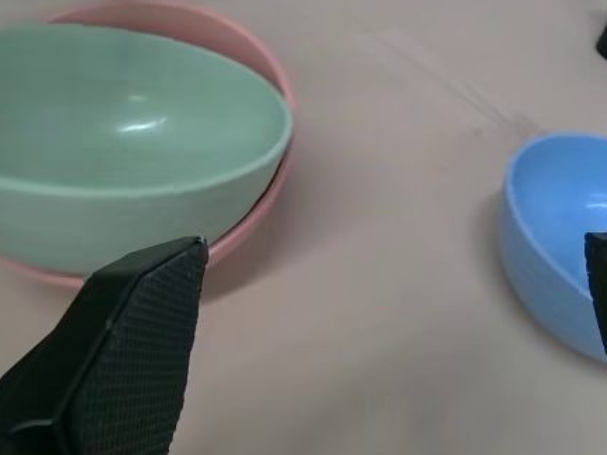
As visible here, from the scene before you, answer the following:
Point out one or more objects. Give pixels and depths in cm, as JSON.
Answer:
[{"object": "pink bowl", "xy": [248, 45], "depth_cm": 27.7}]

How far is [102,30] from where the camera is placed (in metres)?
0.262

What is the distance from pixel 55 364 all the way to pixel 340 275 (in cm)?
20.3

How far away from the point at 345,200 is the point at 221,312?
0.307 feet

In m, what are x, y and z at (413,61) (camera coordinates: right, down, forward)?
(0.086, -0.130, 0.424)

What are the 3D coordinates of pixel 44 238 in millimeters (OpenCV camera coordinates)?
(-82, 3, 184)

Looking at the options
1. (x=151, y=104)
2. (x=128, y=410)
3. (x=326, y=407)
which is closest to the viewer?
(x=128, y=410)

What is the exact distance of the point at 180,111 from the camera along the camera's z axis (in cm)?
27.7

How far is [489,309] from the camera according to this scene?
0.262 metres

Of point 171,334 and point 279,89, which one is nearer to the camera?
point 171,334

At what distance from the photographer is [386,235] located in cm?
28.3

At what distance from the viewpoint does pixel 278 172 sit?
0.242m

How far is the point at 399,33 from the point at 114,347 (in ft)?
1.435

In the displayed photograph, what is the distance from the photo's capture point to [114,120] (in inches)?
10.88

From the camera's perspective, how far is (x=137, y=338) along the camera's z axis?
0.241 feet

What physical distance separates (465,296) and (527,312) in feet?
0.102

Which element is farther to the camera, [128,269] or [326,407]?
[326,407]

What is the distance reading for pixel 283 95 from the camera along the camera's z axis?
0.258 m
